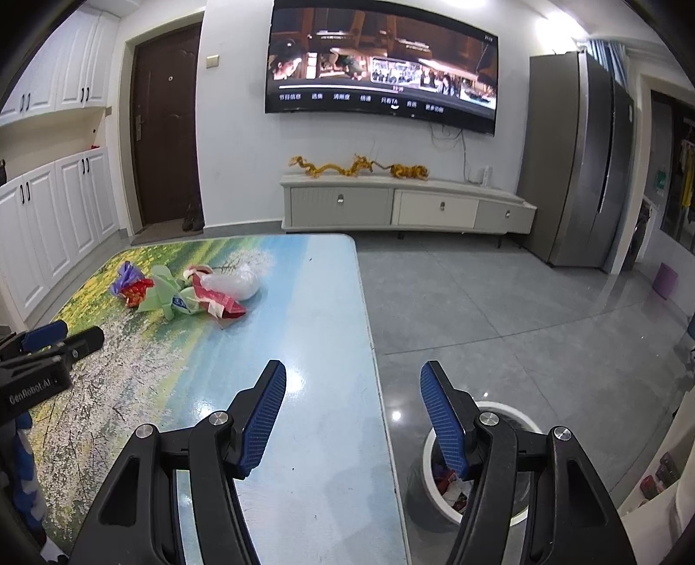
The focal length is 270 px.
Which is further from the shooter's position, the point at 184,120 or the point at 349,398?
the point at 184,120

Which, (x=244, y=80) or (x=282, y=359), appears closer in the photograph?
(x=282, y=359)

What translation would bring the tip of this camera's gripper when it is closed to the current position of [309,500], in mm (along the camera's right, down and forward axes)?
(-32, 104, 16)

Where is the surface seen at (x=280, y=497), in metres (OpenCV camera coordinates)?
(-0.051, 0.141, 0.144)

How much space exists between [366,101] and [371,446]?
1699mm

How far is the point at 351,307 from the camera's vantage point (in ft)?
1.086

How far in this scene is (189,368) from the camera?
9.10 inches

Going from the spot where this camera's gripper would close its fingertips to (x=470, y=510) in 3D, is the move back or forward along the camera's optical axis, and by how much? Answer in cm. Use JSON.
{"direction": "back", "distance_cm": 8.6}

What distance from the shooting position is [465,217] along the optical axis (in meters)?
1.611

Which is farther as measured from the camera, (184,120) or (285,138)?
(184,120)

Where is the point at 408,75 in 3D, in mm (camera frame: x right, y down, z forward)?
(342, -1366, 1212)

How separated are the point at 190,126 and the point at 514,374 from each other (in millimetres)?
2781

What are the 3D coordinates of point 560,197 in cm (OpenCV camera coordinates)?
(146.7, -70.2, 138.4)

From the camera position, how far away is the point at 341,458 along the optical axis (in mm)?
175

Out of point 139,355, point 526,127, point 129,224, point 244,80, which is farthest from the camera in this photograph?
point 129,224

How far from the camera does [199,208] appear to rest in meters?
1.850

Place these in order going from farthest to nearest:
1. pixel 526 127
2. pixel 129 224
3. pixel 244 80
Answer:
pixel 129 224
pixel 526 127
pixel 244 80

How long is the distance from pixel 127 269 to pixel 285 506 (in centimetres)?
37.2

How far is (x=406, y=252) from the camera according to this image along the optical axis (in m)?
1.575

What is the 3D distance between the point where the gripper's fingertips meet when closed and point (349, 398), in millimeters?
107

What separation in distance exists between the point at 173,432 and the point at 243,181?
178.5cm

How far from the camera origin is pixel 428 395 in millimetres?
103

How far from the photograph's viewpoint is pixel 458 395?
87 millimetres

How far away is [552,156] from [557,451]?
7.165ft

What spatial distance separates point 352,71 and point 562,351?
72.24 inches

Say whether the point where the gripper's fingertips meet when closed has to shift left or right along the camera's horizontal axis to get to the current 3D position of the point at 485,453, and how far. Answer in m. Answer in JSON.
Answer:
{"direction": "right", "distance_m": 0.038}

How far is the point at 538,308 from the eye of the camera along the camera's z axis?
1.160 meters
